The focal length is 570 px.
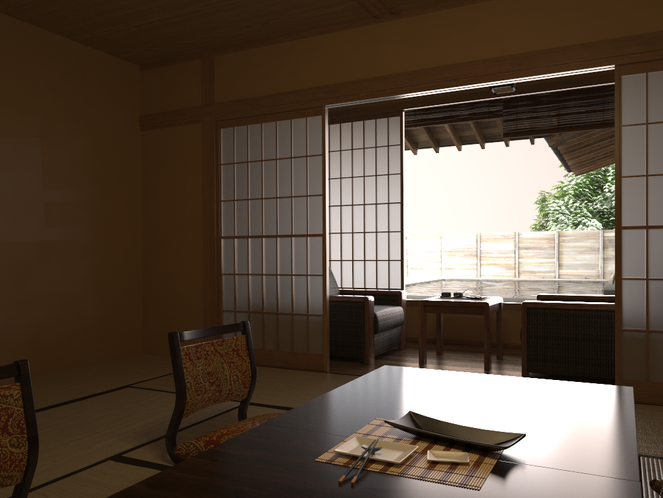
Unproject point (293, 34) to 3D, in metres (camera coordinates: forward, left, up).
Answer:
(4.28, 0.28, 1.68)

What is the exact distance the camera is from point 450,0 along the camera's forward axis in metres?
3.74

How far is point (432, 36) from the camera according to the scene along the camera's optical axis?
3.80m

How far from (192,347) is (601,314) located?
2633 millimetres

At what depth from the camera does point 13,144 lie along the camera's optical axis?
3956 millimetres

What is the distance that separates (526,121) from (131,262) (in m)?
3.72

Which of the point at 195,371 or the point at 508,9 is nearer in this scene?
the point at 195,371

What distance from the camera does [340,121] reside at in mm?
5995

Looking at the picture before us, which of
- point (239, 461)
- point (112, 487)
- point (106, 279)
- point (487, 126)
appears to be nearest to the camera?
point (239, 461)

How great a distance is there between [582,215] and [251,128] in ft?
31.7

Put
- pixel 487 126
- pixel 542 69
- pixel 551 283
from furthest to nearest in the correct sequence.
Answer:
pixel 551 283, pixel 487 126, pixel 542 69

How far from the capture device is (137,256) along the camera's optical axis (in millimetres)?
4959

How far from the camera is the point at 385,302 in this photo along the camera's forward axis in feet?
16.9

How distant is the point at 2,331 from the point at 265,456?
10.5ft

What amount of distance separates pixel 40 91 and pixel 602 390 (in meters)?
4.07

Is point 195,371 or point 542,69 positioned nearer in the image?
point 195,371

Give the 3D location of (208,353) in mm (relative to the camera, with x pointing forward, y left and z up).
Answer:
(2516, 541, -405)

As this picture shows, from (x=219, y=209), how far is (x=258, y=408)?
195 centimetres

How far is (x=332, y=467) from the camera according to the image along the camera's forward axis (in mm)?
1353

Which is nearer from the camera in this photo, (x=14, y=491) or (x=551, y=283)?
(x=14, y=491)

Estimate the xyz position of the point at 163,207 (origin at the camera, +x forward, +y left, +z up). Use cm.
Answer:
(488, 143, 45)

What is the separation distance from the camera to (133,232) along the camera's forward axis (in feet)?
16.1

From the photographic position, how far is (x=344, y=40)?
410 centimetres
